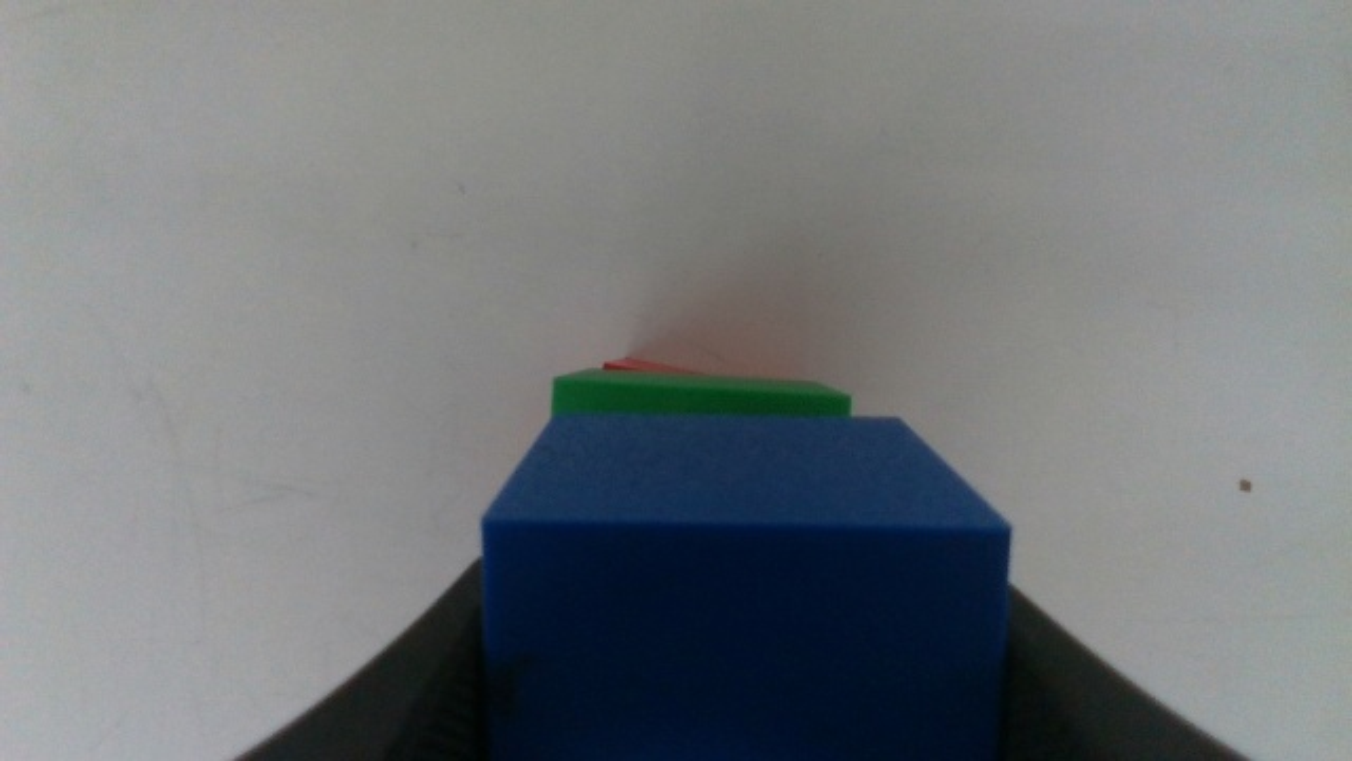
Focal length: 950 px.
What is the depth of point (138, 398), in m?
0.249
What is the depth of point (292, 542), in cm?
25.3
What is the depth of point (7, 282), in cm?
25.0
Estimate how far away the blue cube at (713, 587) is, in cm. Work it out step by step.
Actual span: about 5.6 cm
Endpoints: (484, 587), (1006, 587)
Span in the image = 1006 - 484 = 522 px
Distance from the camera = focal length * actual span / span in the image = 950 * 5.6 / 522 = 10.2 cm
